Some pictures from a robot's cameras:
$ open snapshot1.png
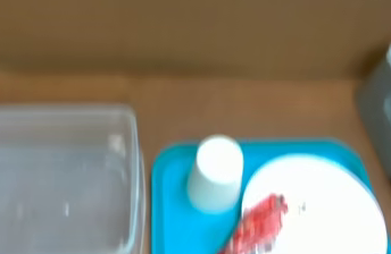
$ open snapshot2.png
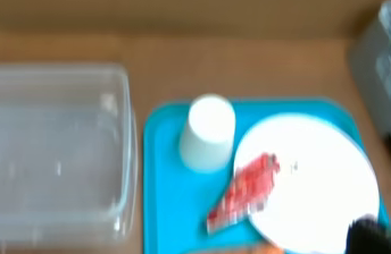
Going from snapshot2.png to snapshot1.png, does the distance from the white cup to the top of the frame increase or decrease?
increase
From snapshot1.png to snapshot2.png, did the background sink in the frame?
no
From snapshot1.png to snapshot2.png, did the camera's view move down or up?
down
